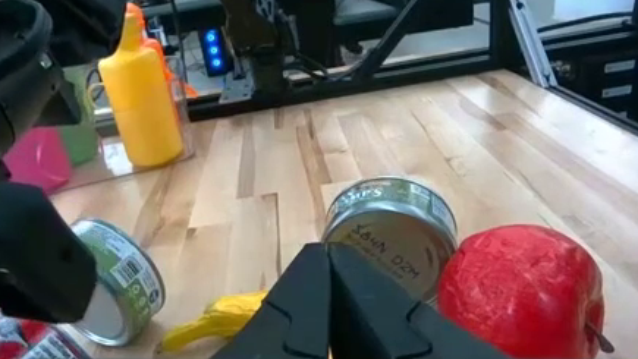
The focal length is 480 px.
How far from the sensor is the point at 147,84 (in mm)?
548

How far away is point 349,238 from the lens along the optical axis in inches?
11.22

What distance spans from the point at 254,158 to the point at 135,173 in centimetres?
15.1

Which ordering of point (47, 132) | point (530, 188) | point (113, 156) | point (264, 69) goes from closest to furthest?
point (530, 188) < point (47, 132) < point (113, 156) < point (264, 69)

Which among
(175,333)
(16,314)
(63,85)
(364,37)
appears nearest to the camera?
(16,314)

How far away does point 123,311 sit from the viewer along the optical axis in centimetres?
28.3

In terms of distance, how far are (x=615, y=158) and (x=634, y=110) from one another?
1.379 feet

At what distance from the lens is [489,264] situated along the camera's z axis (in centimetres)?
23.9

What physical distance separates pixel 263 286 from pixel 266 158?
239 mm

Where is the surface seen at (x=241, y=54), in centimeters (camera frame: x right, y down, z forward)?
(-11.7, -18.5, 69.9)

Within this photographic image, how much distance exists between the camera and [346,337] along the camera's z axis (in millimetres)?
83

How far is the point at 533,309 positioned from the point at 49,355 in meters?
0.221

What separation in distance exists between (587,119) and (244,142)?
0.402 m

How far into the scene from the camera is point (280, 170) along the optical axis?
1.744 feet

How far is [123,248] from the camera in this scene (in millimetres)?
288

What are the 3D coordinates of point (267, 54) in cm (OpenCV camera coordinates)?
(-7.9, -18.8, 71.0)

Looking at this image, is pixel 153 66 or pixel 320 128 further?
pixel 320 128

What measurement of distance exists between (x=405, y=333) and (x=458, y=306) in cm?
18.8

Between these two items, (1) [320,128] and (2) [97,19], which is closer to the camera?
(2) [97,19]

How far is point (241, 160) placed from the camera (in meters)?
0.573

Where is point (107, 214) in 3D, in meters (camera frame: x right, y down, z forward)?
(-0.225, 0.037, 0.489)

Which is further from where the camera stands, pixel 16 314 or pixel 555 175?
pixel 555 175

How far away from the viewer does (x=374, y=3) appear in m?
1.110
